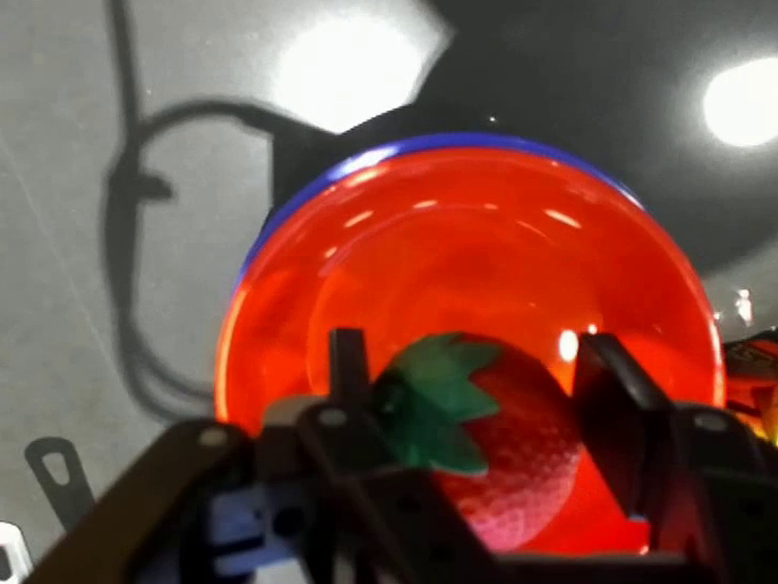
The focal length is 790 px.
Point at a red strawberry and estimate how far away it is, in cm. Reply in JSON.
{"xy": [512, 455], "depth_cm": 15.1}
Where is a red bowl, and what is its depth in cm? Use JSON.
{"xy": [399, 273], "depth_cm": 25.9}
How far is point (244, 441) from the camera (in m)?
0.12
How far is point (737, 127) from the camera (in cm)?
24.5
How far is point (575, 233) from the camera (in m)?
0.24
